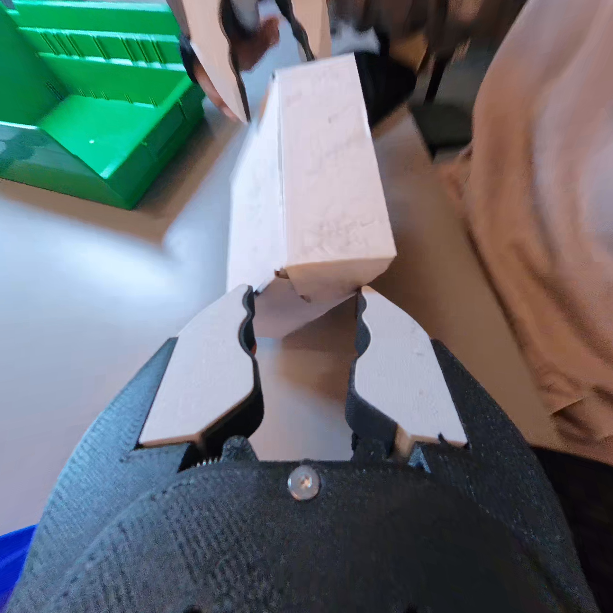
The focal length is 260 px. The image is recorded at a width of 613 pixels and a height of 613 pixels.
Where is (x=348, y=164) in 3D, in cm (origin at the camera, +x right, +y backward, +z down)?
(2.0, -12.6, -6.9)

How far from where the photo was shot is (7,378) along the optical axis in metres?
0.229

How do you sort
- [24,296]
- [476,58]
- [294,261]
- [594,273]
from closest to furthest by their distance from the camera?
[294,261] → [594,273] → [24,296] → [476,58]

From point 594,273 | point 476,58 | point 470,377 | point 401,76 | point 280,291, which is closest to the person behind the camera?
point 470,377

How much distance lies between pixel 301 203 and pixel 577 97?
233 millimetres

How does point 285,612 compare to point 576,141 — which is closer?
point 285,612

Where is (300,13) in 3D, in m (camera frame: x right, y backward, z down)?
(-0.004, -0.169, -0.192)

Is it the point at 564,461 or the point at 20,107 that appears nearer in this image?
the point at 564,461

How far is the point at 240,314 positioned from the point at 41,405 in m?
0.242

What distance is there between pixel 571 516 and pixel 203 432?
0.720 ft

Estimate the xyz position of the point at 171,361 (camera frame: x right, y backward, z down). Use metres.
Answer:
(-0.043, -0.081, 0.017)

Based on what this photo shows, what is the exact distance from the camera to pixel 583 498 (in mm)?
155

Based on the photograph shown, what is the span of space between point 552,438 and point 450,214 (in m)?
0.207

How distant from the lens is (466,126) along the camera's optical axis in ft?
1.297

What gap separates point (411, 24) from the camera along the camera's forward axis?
0.303 metres

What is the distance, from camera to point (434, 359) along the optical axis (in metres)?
0.084

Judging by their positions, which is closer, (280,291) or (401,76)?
(280,291)

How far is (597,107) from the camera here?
17.8 cm

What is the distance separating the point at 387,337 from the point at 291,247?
0.054 m

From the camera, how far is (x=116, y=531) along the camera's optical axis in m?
0.044

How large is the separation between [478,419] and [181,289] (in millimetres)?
258

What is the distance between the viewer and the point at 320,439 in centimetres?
19.4

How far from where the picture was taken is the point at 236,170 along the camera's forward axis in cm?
31.9
